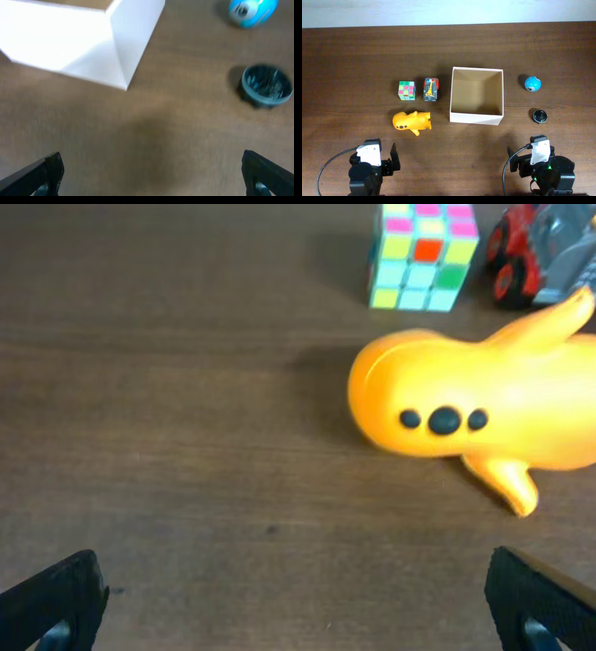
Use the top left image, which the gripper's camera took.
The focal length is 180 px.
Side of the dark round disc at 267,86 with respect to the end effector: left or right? right
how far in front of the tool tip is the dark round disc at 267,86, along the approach 108 mm
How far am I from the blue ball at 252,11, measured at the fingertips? 247 mm
